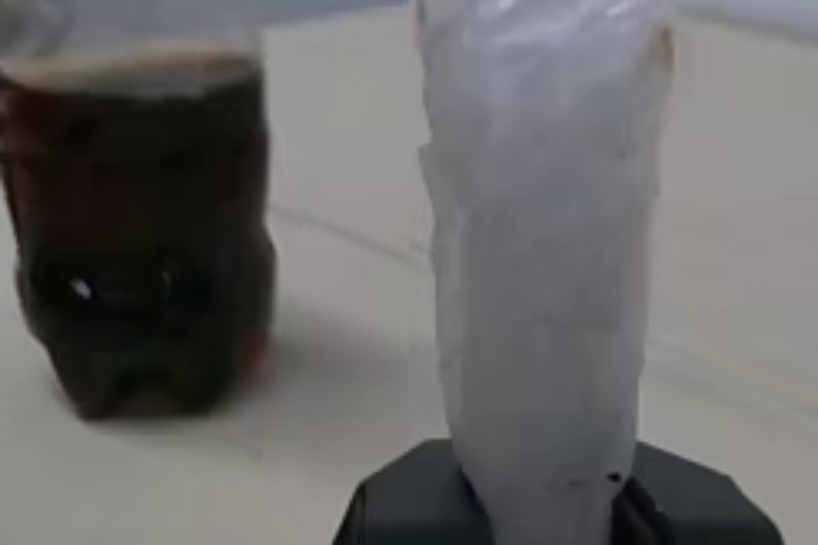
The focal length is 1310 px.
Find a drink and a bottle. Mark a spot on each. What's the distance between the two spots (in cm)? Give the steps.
Drink: at (131, 154), depth ≈ 28.9 cm
Bottle: at (124, 48), depth ≈ 28.2 cm
Gap across the image ≈ 2.2 cm
Depth gap = 28.9 - 28.2 = 0.7 cm
Total distance = √(gap across the image² + depth gap²) = √(2.2² + 0.7²) = 2.3 cm
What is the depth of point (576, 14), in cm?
7.7
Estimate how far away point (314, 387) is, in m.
0.325
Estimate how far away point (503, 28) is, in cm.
7.8
